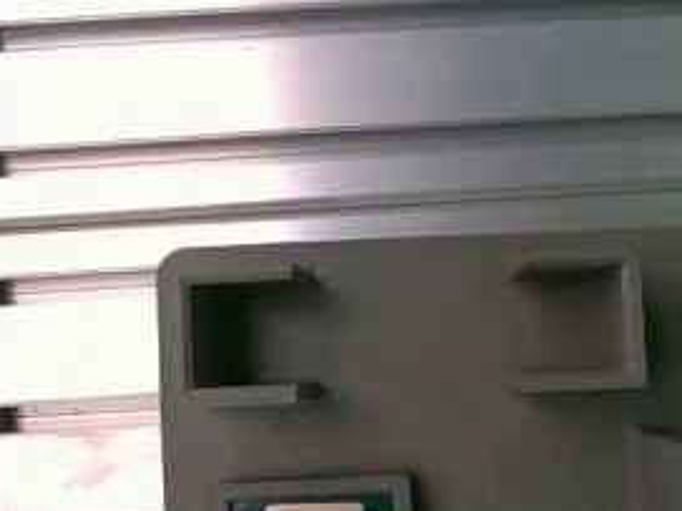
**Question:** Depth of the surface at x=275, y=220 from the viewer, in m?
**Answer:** The estimated depth of the surface at x=275, y=220 from the camera is 0.319m.

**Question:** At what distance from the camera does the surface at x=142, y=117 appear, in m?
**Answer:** The camera sees the surface at x=142, y=117 at a depth of 0.325m.

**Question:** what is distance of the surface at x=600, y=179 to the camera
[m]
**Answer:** The camera's distance to the surface at x=600, y=179 comes out to 0.310m.

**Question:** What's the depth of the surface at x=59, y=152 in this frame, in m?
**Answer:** In this image, the depth of the surface at x=59, y=152 is roughly 0.328m.

